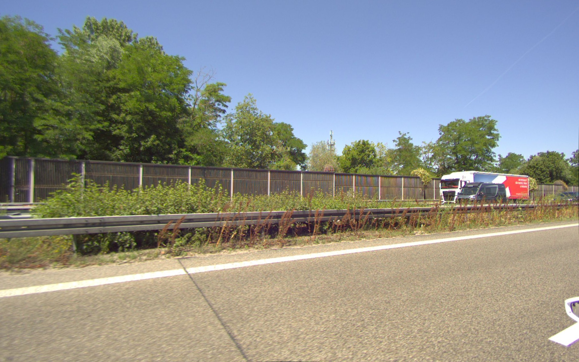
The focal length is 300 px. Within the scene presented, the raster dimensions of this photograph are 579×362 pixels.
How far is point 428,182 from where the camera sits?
149 ft

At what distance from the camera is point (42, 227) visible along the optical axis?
521 cm

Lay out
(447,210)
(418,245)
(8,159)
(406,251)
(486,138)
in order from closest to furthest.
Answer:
(406,251), (418,245), (447,210), (8,159), (486,138)

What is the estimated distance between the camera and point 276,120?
44.1m

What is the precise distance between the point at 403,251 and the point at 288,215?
2682 mm

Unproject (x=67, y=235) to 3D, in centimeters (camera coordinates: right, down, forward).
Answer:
(-471, 105, 623)

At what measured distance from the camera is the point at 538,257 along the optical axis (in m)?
6.19

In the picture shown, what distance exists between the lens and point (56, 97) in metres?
23.1

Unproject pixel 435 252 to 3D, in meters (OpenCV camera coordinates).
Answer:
(3.18, 1.47, 6.56)

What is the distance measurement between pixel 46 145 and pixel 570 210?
3586cm

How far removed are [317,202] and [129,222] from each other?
490 centimetres

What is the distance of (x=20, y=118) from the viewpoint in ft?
70.0

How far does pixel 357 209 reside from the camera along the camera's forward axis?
9266 millimetres

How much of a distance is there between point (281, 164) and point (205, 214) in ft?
86.3

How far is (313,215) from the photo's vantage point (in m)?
7.80

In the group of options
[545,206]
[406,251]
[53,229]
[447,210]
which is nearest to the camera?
[53,229]

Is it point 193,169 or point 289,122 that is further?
point 289,122

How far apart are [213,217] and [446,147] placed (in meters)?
53.0

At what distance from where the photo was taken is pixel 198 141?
1102 inches

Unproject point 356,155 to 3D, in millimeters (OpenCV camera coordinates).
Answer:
(9578, -3959, 43776)

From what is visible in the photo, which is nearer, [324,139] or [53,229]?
[53,229]

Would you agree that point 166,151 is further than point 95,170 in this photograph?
Yes

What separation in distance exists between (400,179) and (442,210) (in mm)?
31553
